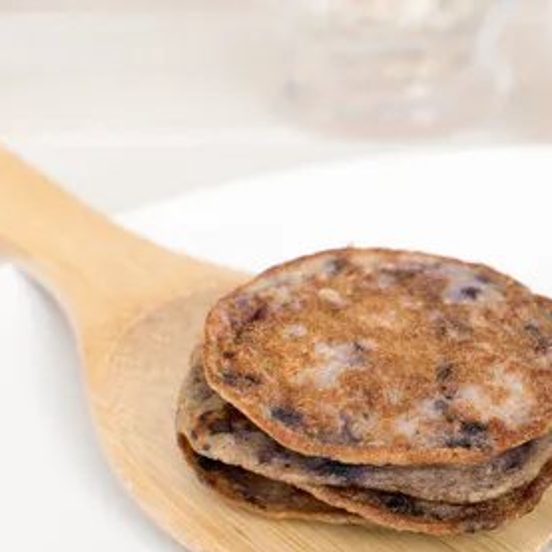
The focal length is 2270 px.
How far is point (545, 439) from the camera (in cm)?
35.0
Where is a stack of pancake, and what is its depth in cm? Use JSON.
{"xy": [387, 393], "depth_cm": 34.5}
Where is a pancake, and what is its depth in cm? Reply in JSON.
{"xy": [383, 501], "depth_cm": 34.1}
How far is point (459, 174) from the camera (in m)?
0.447
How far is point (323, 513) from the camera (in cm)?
34.6
